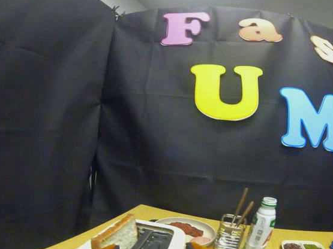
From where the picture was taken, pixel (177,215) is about 28 inches away.
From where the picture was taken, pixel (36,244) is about 20 inches away.
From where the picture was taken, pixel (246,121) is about 30 inches away.
